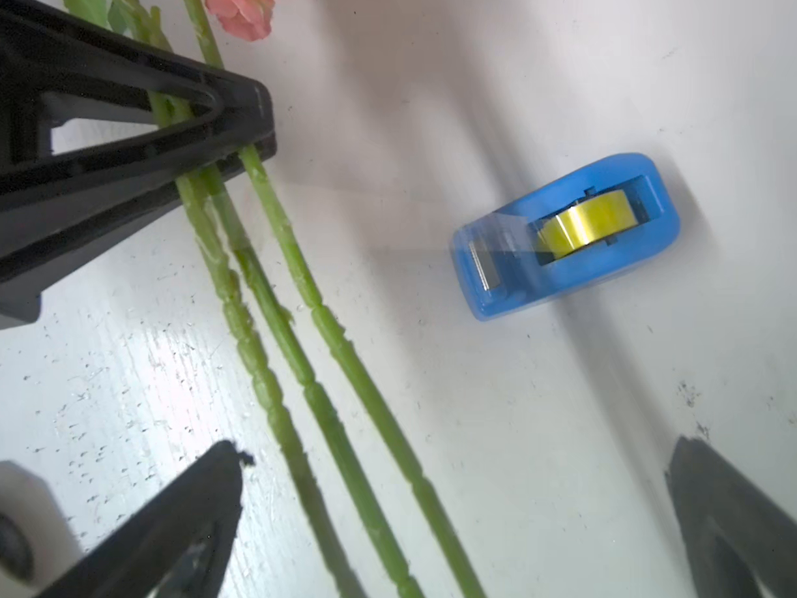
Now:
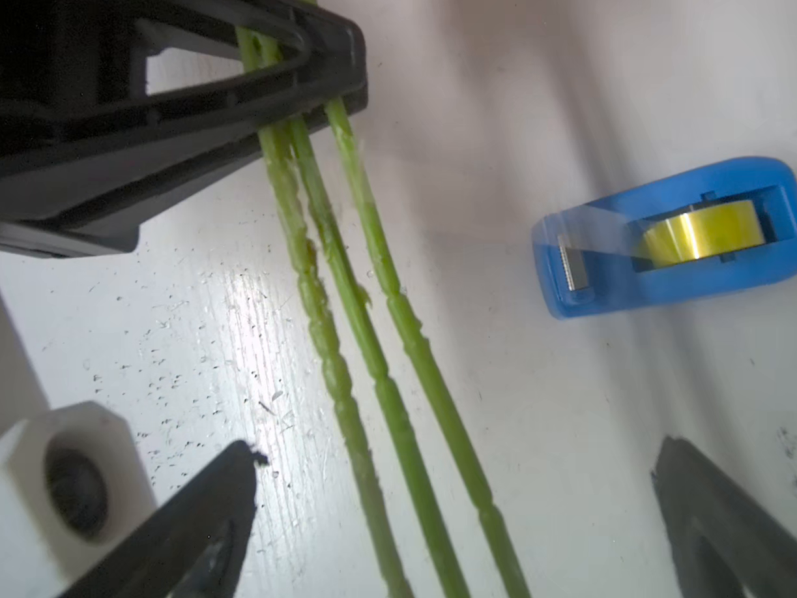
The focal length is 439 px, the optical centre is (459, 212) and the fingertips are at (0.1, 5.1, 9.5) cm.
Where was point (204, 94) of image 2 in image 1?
[121, 149]
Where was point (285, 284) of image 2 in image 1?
[212, 331]
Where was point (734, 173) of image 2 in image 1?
[609, 169]
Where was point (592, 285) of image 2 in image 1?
[503, 283]
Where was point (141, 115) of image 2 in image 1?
[63, 169]
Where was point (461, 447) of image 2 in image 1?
[394, 435]
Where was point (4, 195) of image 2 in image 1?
out of view
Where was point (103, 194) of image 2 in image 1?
[19, 249]
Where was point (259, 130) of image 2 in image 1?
[176, 178]
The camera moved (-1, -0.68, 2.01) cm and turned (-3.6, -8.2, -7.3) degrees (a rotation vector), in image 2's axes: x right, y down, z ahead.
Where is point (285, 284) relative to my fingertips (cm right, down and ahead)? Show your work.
Same point in image 1: (212, 331)
Lens distortion: small, but non-square pixels can throw off triangulation
Depth by eye ≈ 25.3 cm
Right of the camera ≈ -10.1 cm
Down from the camera ≈ 3.8 cm
Offset = (right, down, depth) - fingertips = (-10.1, 3.8, 25.3) - (0.1, 5.1, 9.5) = (-10.2, -1.3, 15.8) cm
If I closed now, would that point be between the fingertips? no
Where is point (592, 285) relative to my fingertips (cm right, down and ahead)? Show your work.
Same point in image 1: (503, 283)
Lens distortion: small
Without the rotation = (503, 283) rotated by (3.6, 8.2, 7.3) degrees = (559, 265)
Disparity in x = 559 - 592 = -33 px
Pixels from centre = 559 - 459 = 100 px
Depth = (focal length · move right - pixels from centre · move ahead) / disparity = (439 · (-1) - 100 · 2.01) / (-33) = (-439 - 201) / (-33) = -640 / (-33) = 19.4 cm
Right of the camera ≈ 5.9 cm
Down from the camera ≈ 3.0 cm
Offset = (right, down, depth) - fingertips = (5.9, 3.0, 19.4) - (0.1, 5.1, 9.5) = (5.8, -2.1, 9.9) cm
If I closed now, would that point be between the fingertips? no
